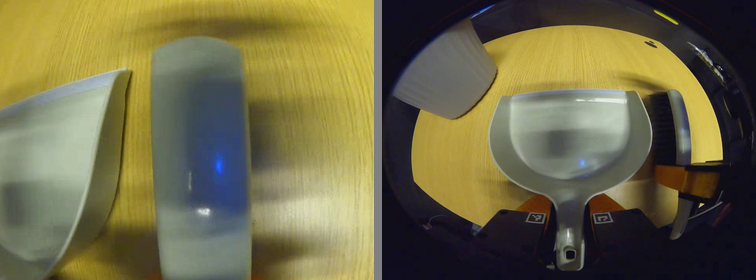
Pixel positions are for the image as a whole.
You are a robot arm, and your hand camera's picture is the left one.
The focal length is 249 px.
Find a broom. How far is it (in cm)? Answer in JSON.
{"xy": [200, 176], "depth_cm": 8.4}
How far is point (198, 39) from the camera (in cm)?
8.3
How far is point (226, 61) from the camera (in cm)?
8.5
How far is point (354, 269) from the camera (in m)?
0.122
